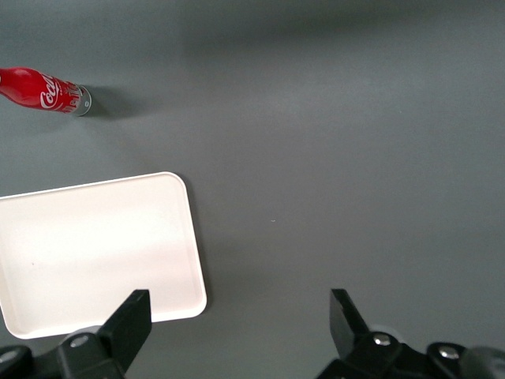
My fingers vs the bottle at (x=35, y=90): how far apart, left to right? Answer in meters.
Left by 0.283 m.
how much further does the gripper need to advance to be level with the bottle at (x=35, y=90)
Answer in meters.
0.264 m.
What is the vertical displacement of the bottle at (x=35, y=90) from the gripper axis in the gripper frame? Answer in meters.
Up by 0.153 m.
